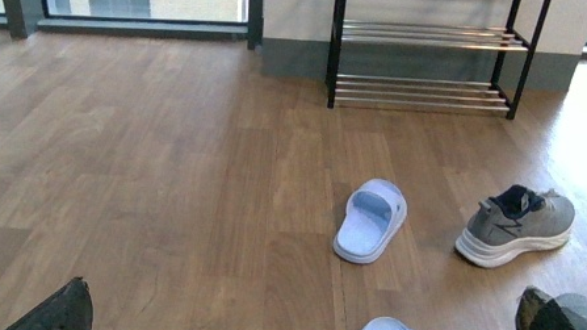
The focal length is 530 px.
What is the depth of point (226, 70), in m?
1.687
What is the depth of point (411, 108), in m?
1.415
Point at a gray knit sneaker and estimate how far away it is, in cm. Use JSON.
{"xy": [518, 221], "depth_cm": 86.9}
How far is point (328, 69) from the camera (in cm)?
145.3
